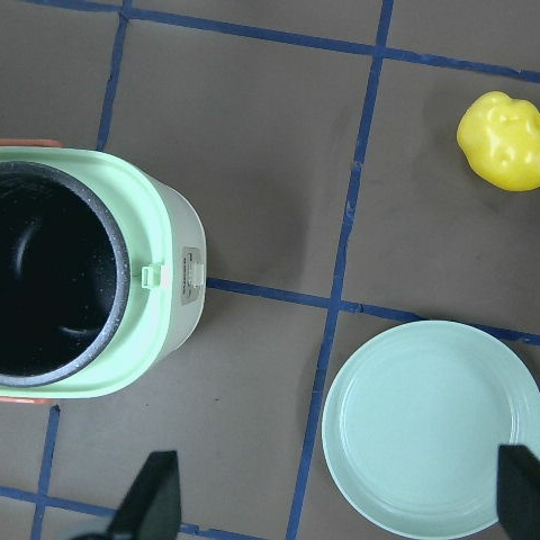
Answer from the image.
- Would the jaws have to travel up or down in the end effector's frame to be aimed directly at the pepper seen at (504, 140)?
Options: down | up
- up
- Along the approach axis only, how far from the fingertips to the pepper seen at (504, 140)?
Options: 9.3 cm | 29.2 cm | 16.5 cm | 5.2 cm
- 29.2 cm
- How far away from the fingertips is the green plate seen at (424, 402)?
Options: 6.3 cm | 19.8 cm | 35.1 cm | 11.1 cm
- 35.1 cm
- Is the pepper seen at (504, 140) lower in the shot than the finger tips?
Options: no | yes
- no
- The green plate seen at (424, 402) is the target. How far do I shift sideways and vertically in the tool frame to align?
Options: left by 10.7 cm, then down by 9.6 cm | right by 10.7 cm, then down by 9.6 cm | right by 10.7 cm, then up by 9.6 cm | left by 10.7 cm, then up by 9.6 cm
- right by 10.7 cm, then down by 9.6 cm
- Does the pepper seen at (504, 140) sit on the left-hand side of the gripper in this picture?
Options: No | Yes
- No
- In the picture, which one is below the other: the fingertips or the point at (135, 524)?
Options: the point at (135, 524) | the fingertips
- the point at (135, 524)
